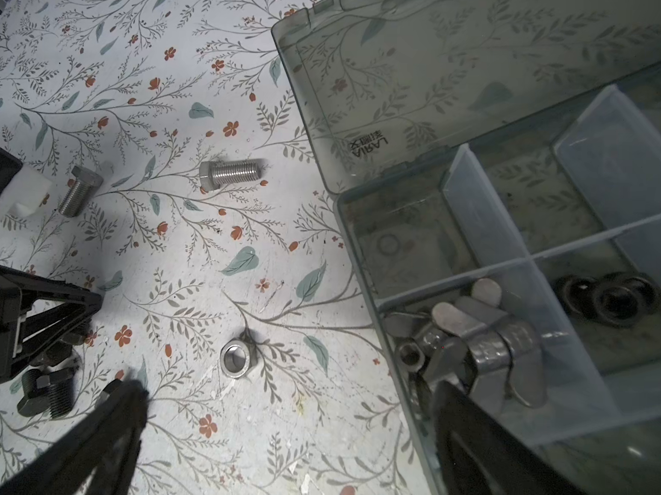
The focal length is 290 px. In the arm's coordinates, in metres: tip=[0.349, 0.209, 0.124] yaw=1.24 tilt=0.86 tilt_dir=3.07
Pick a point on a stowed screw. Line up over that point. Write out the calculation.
Stowed screw: at (216, 173)
Where the gripper would land: (332, 369)
Offset right in the image ≈ -0.088 m
Offset up in the image ≈ 0.144 m
Image right, in the arm's axes = (cos(yaw), sin(yaw)) = (cos(1.24), sin(1.24)) = (0.325, 0.946)
Image up, in the arm's axes = (-sin(yaw), cos(yaw)) = (-0.946, 0.325)
Move = offset right × image right + offset up × image up = -0.088 × (0.325, 0.946) + 0.144 × (-0.946, 0.325) = (-0.165, -0.036) m
Goal = tip + move = (0.349, 0.209) + (-0.165, -0.036) = (0.184, 0.173) m
Length of the move = √((-0.165)² + (-0.036)²) = 0.169 m
Lined up already (within 0.02 m)? 0.169 ≥ 0.02, so no
